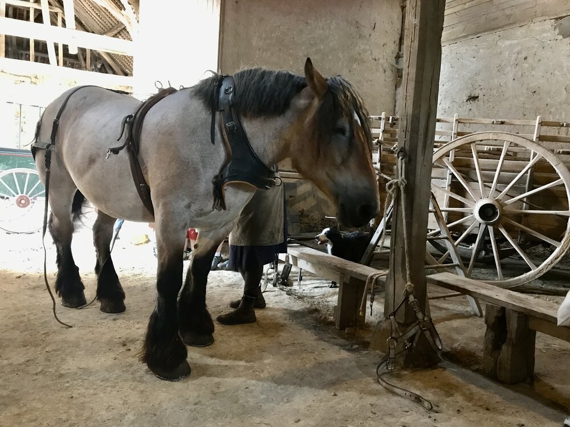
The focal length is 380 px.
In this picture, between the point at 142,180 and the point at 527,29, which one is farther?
the point at 527,29

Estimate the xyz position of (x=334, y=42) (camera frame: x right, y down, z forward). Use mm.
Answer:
(812, -2779, 6219)

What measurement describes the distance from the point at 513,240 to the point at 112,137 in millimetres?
3412

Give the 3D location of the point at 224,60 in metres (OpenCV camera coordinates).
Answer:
(-0.83, -2.11, 5.28)

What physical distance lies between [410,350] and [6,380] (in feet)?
6.54

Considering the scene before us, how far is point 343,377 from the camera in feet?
6.60

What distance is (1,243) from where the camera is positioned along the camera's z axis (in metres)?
4.80

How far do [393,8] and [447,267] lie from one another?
18.5ft

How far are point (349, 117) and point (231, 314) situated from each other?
5.33 ft

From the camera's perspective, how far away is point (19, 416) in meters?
1.55

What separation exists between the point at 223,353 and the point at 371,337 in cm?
93

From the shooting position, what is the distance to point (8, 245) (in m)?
4.78

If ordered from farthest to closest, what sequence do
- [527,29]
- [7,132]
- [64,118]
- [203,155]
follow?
1. [7,132]
2. [527,29]
3. [64,118]
4. [203,155]

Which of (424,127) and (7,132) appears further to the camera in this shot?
(7,132)

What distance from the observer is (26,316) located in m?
2.62

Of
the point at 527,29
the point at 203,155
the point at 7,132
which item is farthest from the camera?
the point at 7,132

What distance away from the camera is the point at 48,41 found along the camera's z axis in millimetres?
9570

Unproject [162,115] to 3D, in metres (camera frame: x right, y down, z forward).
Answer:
(-0.63, -0.51, 1.97)

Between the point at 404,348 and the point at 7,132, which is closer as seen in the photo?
the point at 404,348

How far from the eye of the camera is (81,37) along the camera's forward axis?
7.76m

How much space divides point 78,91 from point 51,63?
1097 cm

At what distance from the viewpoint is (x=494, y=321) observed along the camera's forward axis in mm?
2096

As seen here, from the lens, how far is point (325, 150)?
1762 millimetres
